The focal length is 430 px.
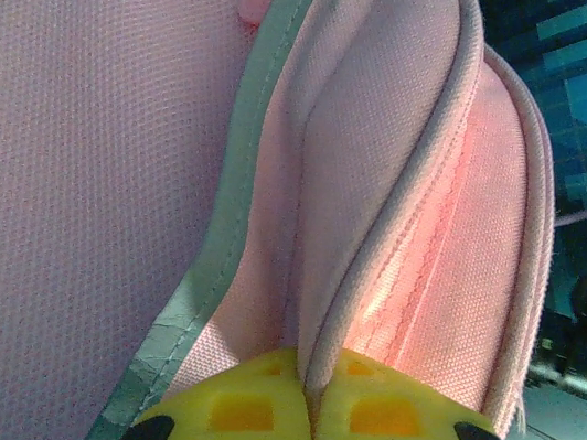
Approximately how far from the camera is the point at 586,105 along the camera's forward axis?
0.552 metres

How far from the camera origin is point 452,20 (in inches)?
3.67

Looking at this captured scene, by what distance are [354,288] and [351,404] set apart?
1.9 cm

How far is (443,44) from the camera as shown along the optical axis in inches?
3.59

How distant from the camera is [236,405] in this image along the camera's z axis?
2.81 inches

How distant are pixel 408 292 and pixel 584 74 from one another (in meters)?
0.609

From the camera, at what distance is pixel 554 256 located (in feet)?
1.973

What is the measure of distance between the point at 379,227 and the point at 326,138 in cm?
2.5

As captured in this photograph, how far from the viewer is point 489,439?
0.190ft

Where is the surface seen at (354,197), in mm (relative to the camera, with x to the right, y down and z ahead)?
(12, -4, 84)

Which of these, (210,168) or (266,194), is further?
(210,168)

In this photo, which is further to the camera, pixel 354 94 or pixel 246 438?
pixel 354 94

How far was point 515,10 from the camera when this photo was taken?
0.584 metres

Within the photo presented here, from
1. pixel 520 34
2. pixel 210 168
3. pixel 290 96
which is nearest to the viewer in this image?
pixel 290 96

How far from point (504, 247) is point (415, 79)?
50mm

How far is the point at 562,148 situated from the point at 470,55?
23.35 inches

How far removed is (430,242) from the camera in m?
0.103

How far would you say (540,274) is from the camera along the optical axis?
0.345 ft

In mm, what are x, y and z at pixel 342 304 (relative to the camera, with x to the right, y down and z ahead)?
(9, 15, 77)

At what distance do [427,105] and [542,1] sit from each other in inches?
24.80

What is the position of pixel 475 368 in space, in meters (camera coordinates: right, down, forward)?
(0.043, 0.035, 0.099)

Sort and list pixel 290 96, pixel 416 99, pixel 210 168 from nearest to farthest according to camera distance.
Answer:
pixel 416 99 → pixel 290 96 → pixel 210 168
